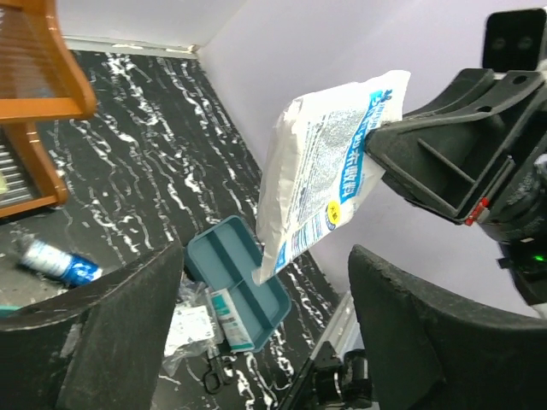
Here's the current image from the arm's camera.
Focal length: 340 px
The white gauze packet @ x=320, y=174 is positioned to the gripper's right.
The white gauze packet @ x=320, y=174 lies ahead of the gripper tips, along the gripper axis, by 0.032 metres.
